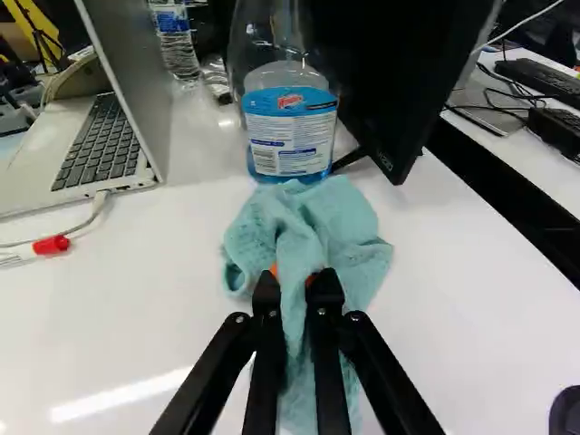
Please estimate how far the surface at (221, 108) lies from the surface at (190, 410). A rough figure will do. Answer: 45 centimetres.
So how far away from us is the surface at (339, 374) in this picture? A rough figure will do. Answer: 10 centimetres.
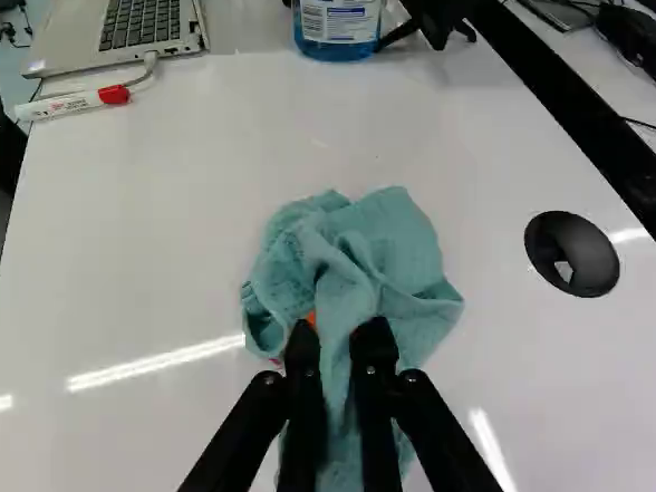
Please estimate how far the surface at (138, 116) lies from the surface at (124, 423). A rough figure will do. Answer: 30 centimetres.
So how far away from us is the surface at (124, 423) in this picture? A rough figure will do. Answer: 17 centimetres.
